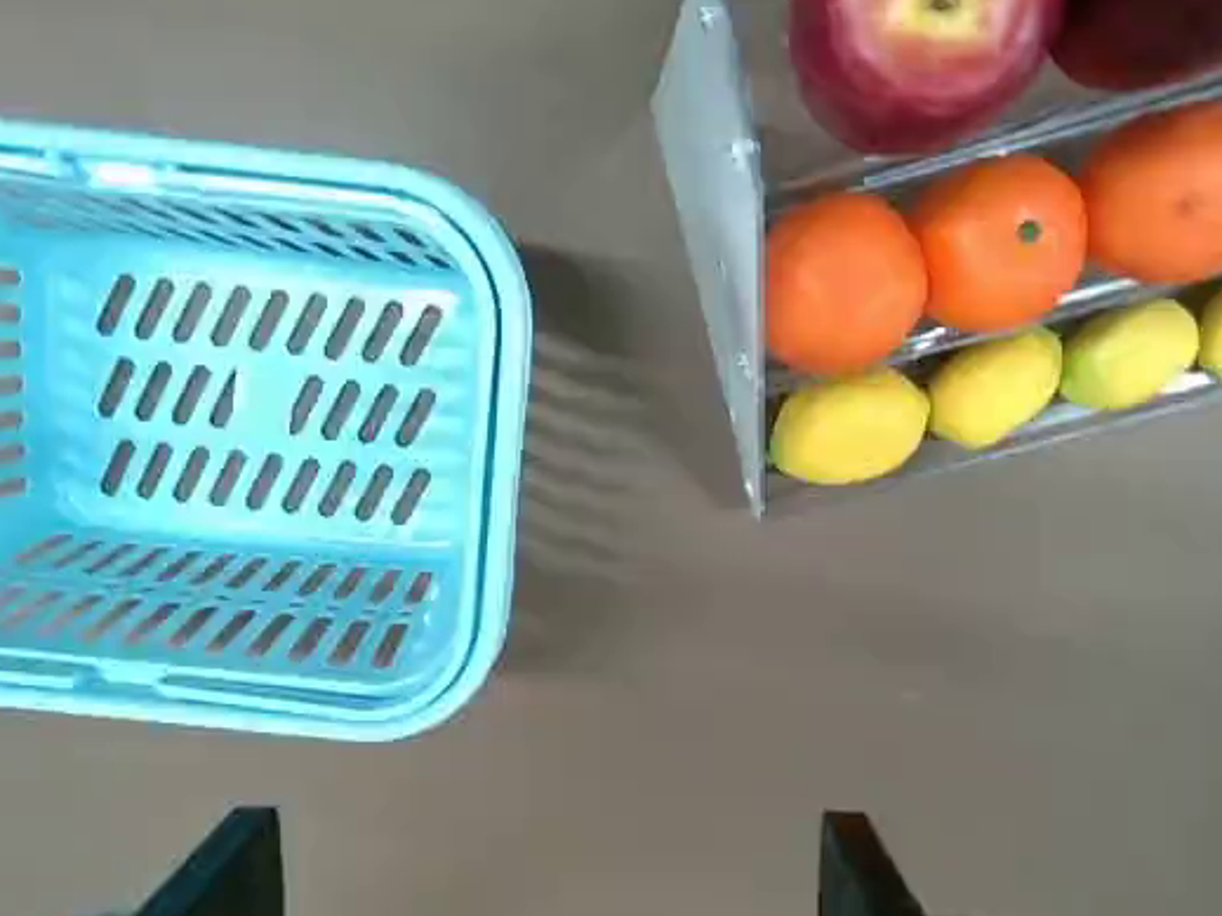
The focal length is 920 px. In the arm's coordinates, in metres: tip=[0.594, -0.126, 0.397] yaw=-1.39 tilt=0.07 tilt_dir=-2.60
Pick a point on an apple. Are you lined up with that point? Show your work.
Apple: pixel (912, 43)
Going straight down, the gripper lands at: (584, 483)
Error right in the image ≈ 0.098 m
Error up in the image ≈ 0.166 m
Image right, in the arm's axes = (cos(yaw), sin(yaw)) = (cos(-1.39), sin(-1.39)) = (0.180, -0.984)
Image up, in the arm's axes = (-sin(yaw), cos(yaw)) = (0.984, 0.180)
Move = error right × image right + error up × image up = 0.098 × (0.180, -0.984) + 0.166 × (0.984, 0.180) = (0.181, -0.067) m
New position = tip + move = (0.594, -0.126) + (0.181, -0.067) = (0.775, -0.193) m
Distance to move = √(0.181² + (-0.067)²) = 0.193 m
Lined up (within 0.02 m)? 0.193 ≥ 0.02, so no
